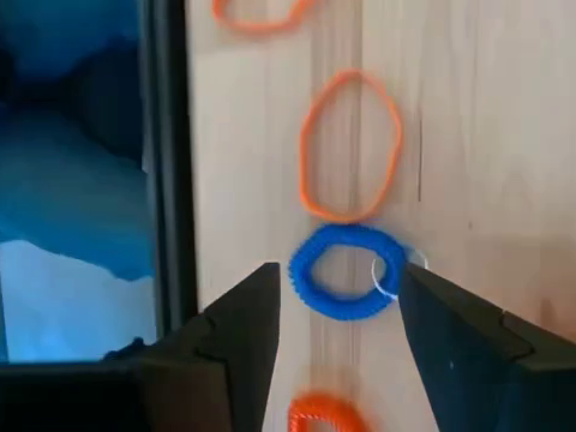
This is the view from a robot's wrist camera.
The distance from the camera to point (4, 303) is 64.1 inches.
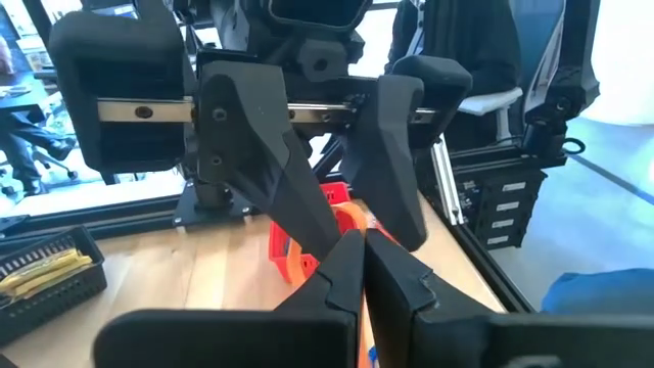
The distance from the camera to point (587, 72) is 20.8 inches.
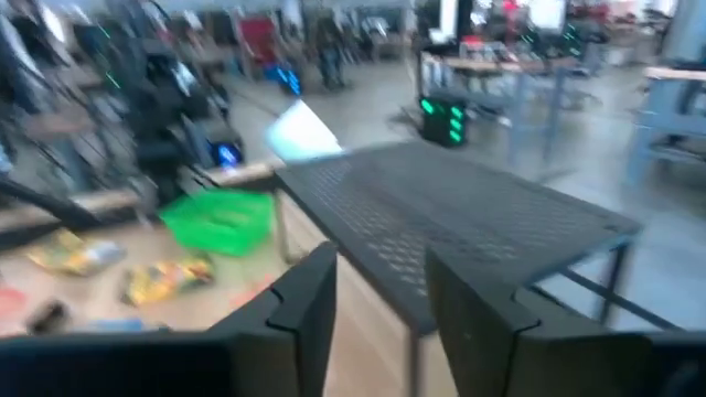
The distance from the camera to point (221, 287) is 19.1 inches.
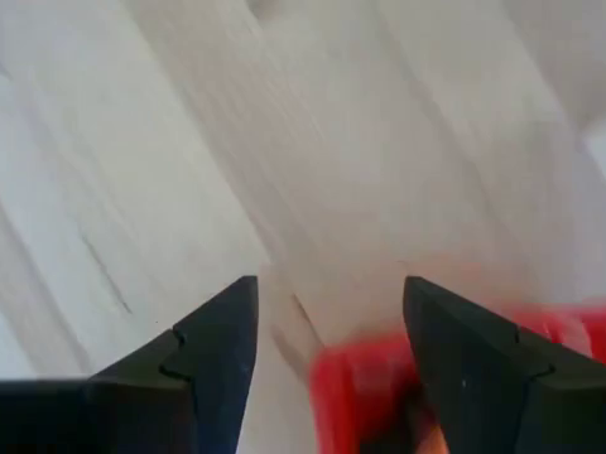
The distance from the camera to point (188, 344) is 2.6 inches.
